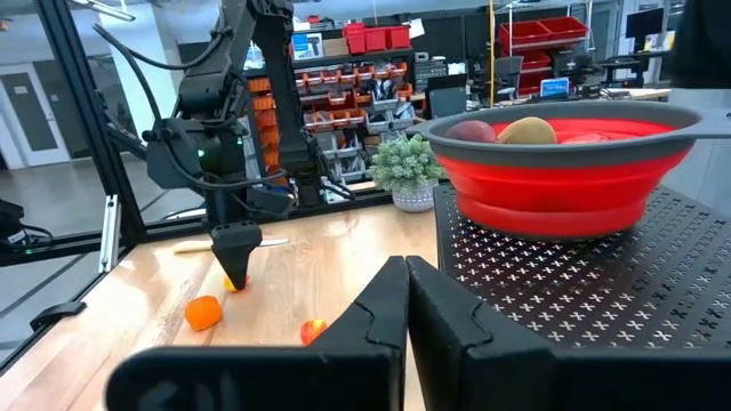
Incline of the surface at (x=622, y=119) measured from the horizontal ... 66°
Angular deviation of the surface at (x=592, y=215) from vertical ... 20°
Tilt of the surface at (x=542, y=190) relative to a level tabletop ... 62°
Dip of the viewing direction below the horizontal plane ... 21°
